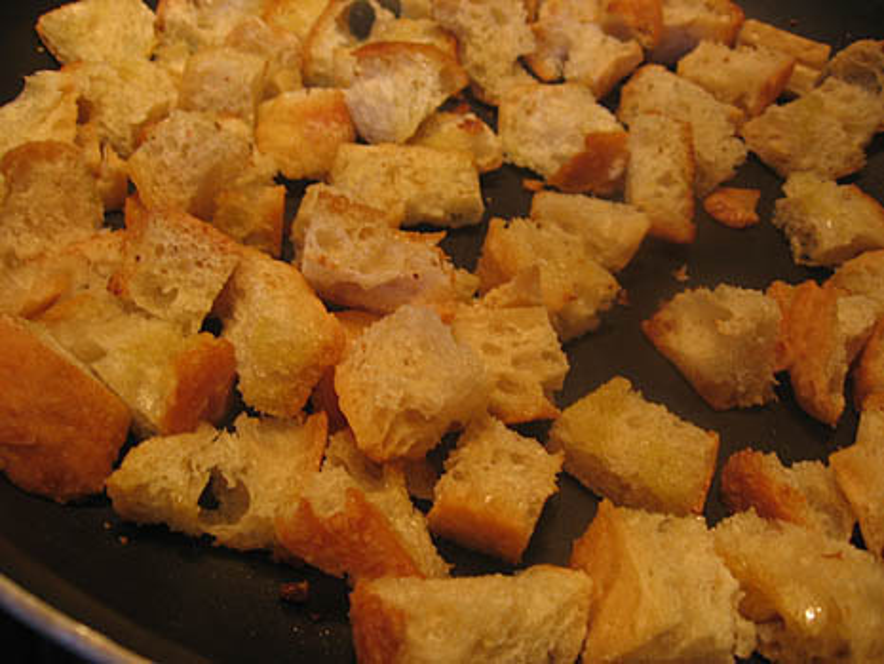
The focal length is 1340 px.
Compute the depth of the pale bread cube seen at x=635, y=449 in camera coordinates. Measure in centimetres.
21.3 centimetres.
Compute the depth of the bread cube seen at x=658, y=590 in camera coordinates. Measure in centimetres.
18.8 centimetres.
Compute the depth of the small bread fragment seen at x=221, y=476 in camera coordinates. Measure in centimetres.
19.9 centimetres.
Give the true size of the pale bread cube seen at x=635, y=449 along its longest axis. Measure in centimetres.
2.6 centimetres.
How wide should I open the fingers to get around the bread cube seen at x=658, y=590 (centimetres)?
2.4 centimetres.
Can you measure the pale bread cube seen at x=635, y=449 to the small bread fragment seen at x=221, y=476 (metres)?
0.065 metres.
